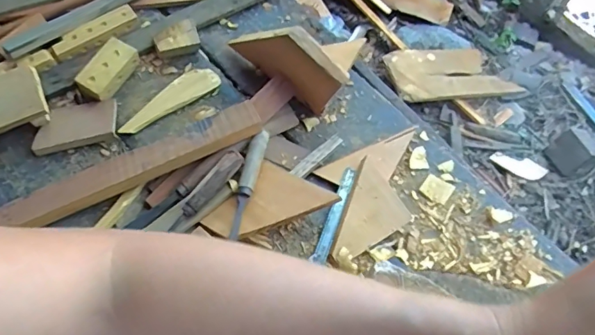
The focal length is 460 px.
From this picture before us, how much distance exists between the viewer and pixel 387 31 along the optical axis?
1.578 meters

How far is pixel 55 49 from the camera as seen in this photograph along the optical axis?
81.5 cm

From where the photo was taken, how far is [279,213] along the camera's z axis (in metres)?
0.700

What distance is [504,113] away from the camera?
153.7 cm

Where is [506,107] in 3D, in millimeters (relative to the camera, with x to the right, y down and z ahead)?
(704, -203, 1547)

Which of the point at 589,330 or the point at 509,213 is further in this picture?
the point at 509,213

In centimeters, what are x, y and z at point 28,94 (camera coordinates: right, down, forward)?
(-43.4, -11.8, 74.2)

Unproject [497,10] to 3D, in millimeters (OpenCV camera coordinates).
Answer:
(722, -566, 1658)

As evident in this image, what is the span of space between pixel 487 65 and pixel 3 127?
4.701 feet

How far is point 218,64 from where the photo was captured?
87.2 cm

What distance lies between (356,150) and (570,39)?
1256 millimetres

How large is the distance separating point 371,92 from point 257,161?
273mm

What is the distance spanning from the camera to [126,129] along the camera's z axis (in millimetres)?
785

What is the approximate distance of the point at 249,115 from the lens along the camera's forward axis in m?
0.757

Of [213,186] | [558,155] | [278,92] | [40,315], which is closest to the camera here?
[40,315]

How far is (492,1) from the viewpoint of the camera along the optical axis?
1698mm

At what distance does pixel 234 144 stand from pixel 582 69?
4.684ft

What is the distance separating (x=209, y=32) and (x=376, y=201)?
46.3 centimetres

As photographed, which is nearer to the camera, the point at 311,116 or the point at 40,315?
the point at 40,315

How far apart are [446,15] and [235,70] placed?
104.1 centimetres

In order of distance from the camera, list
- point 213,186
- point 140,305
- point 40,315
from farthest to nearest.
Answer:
point 213,186
point 140,305
point 40,315

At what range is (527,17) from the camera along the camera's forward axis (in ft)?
5.377

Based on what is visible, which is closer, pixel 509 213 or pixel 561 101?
pixel 509 213
